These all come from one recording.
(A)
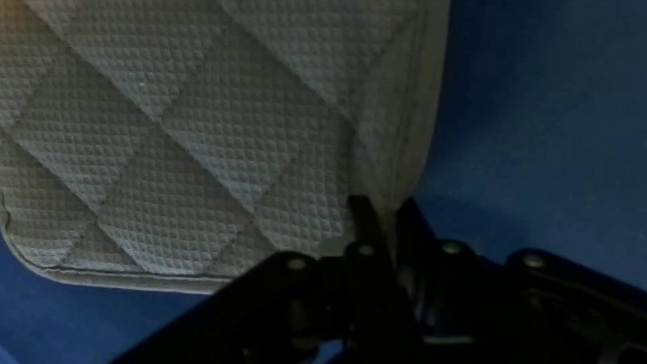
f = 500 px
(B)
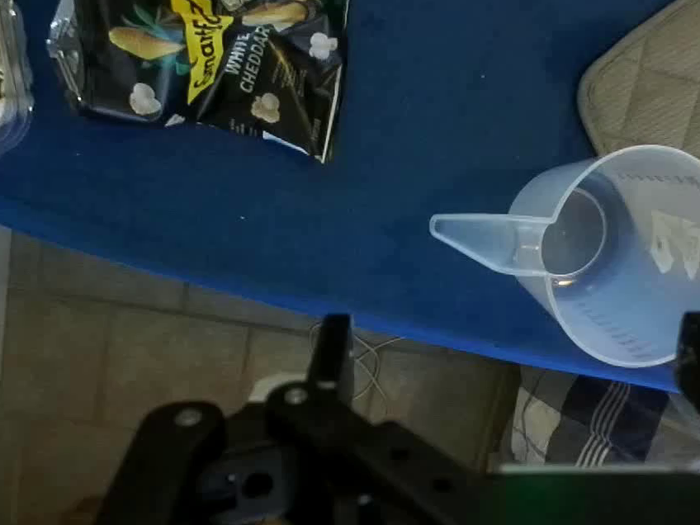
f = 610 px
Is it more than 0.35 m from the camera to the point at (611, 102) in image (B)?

yes

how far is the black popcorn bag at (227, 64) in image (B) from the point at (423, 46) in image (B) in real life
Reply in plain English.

The real-world distance between the point at (423, 46) in image (B) and the black popcorn bag at (227, 64) in image (B) is approximately 0.141 m.

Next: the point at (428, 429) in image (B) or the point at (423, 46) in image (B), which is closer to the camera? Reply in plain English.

Of the two, the point at (428, 429) in image (B) and the point at (423, 46) in image (B), the one nearest the camera is the point at (423, 46) in image (B).

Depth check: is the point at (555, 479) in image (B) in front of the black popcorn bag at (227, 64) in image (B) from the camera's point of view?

yes

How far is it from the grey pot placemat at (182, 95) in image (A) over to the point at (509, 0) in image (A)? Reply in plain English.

The straight-line distance between the grey pot placemat at (182, 95) in image (A) and the point at (509, 0) in image (A) is 0.125 m.

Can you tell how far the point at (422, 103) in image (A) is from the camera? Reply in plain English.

From the look of it, the point at (422, 103) in image (A) is 0.176 m from the camera.

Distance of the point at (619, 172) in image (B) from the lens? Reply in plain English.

The camera is separated from the point at (619, 172) in image (B) by 0.394 m.

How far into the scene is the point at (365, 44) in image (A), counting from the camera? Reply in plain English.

From where the picture was taken, the point at (365, 44) in image (A) is about 0.174 m away.

